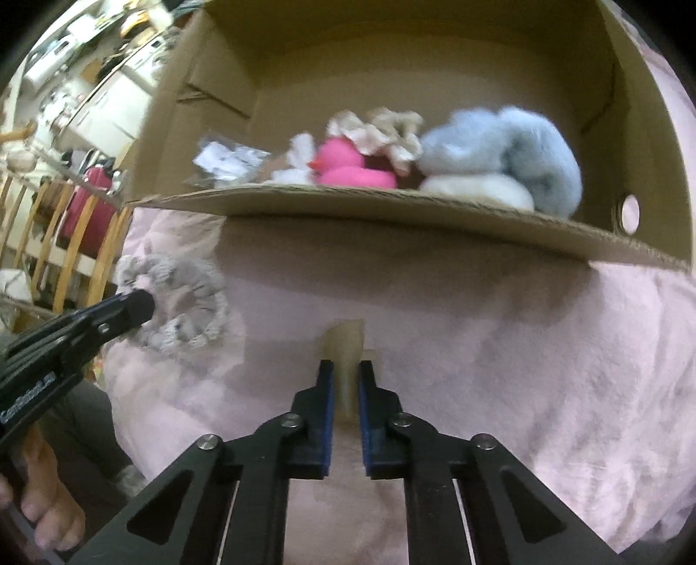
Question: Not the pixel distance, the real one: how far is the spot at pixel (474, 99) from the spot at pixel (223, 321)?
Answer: Roughly 22.2 centimetres in a straight line.

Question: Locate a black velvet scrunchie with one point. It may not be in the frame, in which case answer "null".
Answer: null

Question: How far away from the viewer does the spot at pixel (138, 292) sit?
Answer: The spot at pixel (138, 292) sits about 11.6 centimetres away.

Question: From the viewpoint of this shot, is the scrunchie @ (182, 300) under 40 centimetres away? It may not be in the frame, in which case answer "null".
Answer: Yep

